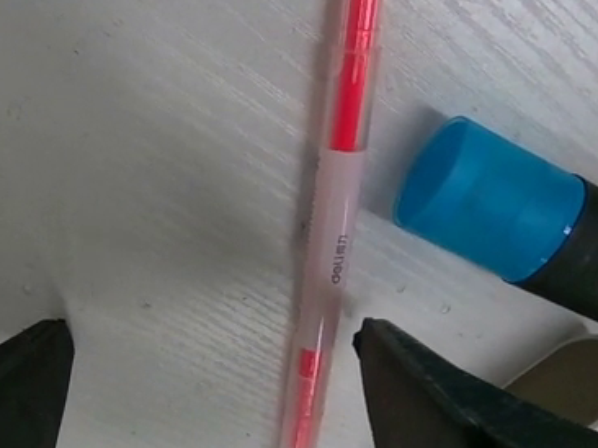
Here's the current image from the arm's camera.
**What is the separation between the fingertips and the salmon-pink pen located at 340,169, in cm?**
4.8 centimeters

